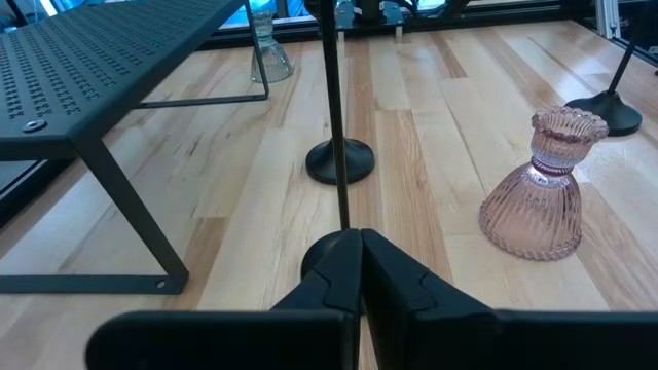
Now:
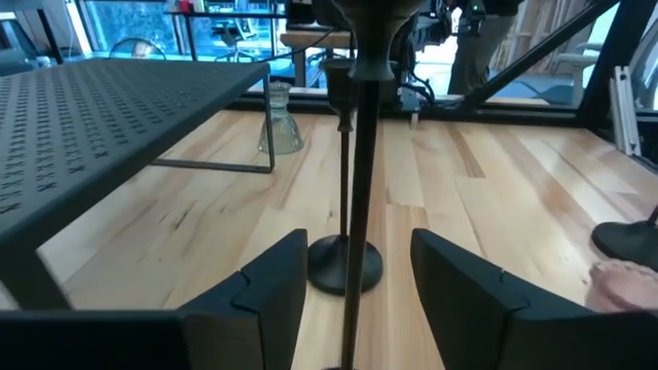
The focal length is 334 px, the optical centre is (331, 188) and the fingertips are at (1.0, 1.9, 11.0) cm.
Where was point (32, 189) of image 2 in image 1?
[83, 99]
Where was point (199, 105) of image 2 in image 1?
[193, 29]
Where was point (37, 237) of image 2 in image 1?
[99, 130]
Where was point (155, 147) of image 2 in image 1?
[165, 64]
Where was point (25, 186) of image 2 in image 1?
[76, 98]
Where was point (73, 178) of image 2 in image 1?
[111, 89]
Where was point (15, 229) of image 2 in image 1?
[84, 122]
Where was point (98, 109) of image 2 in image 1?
[105, 45]
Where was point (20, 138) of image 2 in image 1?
[52, 72]
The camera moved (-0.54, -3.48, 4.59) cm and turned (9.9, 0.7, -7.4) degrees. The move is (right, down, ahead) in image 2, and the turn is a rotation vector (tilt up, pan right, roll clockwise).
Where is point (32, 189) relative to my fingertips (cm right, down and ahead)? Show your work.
Match in image 1: (83, 99)
Lens distortion: small
Corrected for the turn = (83, 99) rotated by (-9.9, -0.7, 7.4) degrees = (96, 128)
Shift in x = 96 - 32 = 64 px
Pixels from centre = 96 - 331 = -235 px
Depth = (focal length * move right - pixels from centre * move ahead) / shift = (334 * (-0.54) - (-235) * 4.59) / 64 = (-180.36 - (-1078.65)) / 64 = 898.29 / 64 = 14.0 cm
Right of the camera ~ -12.7 cm
Down from the camera ~ 0.1 cm
Offset = (right, down, depth) - fingertips = (-12.7, 0.1, 14.0) - (1.0, 1.9, 11.0) = (-13.7, -1.8, 3.0) cm
Would the fingertips close on that exact spot? no
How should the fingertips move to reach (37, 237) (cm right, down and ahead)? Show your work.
Match in image 1: (99, 130)
Lens distortion: small
Corrected for the turn = (99, 130) rotated by (-9.9, -0.7, 7.4) degrees = (104, 159)
Shift in y = 159 - 237 = -78 px
Pixels from centre = 159 - 188 = -29 px
Depth = (focal length * move down - pixels from centre * move ahead) / shift = (334 * (-3.48) - (-29) * 4.59) / (-78) = (-1162.32 - (-133.11)) / (-78) = -1029.21 / (-78) = 13.2 cm
Right of the camera ~ -11.8 cm
Down from the camera ~ 2.0 cm
Offset = (right, down, depth) - fingertips = (-11.8, 2.0, 13.2) - (1.0, 1.9, 11.0) = (-12.8, 0.1, 2.2) cm
Would the fingertips close on that exact spot? no
